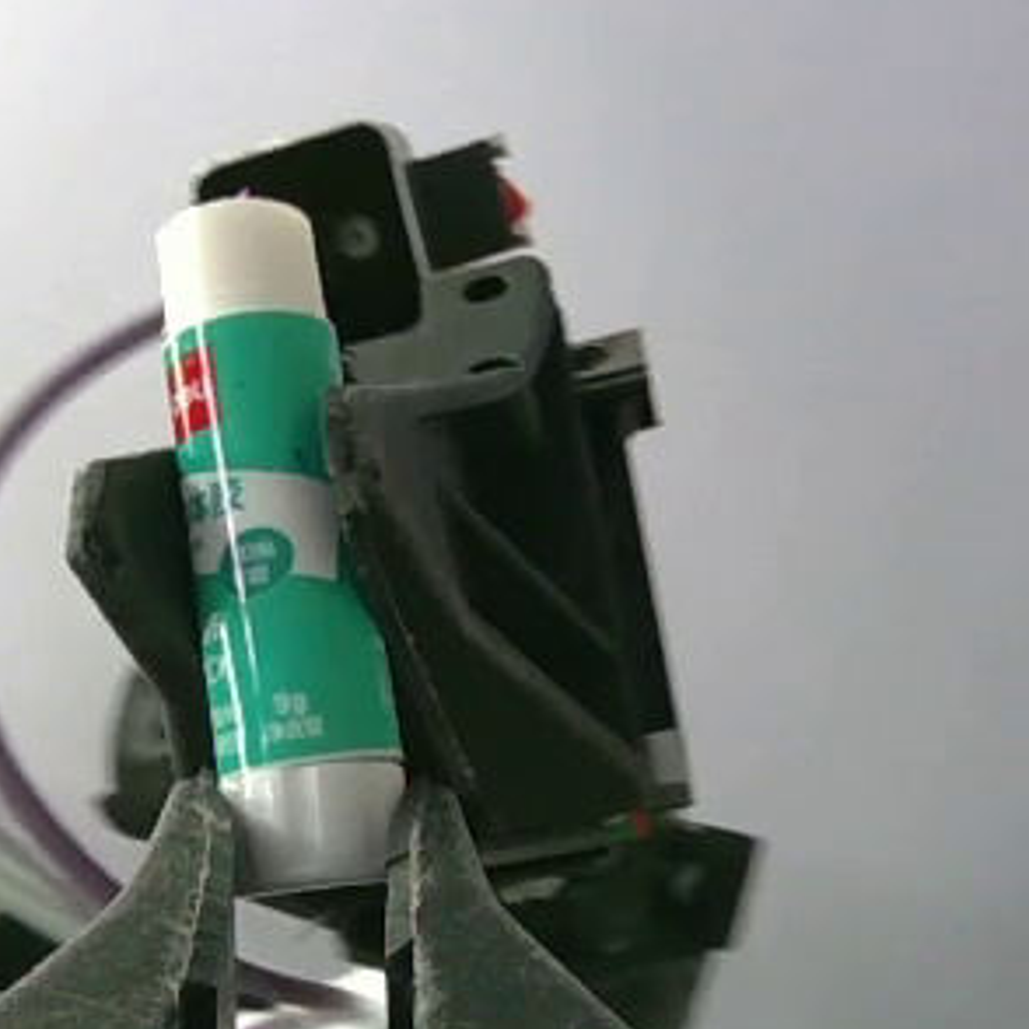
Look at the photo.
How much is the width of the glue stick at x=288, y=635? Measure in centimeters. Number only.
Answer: 1.5
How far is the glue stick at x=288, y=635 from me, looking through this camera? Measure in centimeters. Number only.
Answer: 14.0
